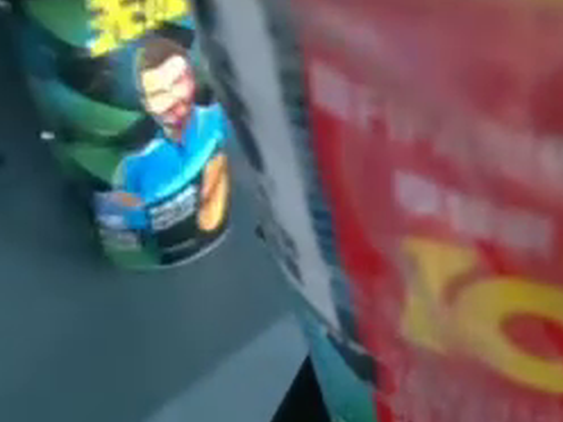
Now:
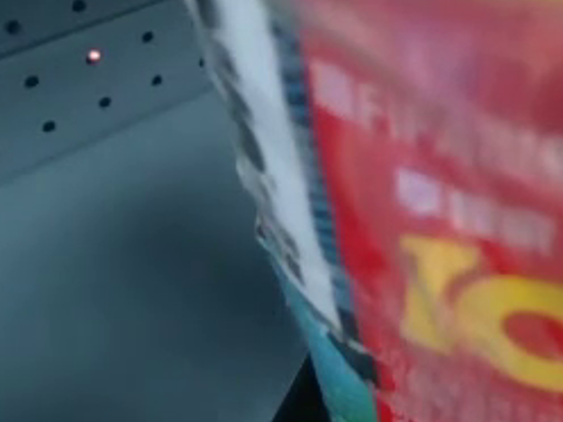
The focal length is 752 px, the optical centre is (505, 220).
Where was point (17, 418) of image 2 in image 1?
out of view
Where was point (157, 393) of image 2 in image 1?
out of view
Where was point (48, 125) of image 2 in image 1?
out of view
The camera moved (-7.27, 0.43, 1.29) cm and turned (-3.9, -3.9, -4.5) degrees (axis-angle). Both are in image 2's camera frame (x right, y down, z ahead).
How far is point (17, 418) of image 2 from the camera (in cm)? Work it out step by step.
Match in image 1: out of view, so can't triangulate
Estimated depth ≈ 25.0 cm
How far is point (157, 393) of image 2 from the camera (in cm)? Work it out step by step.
Match in image 1: out of view, so can't triangulate
Estimated depth ≈ 26.6 cm
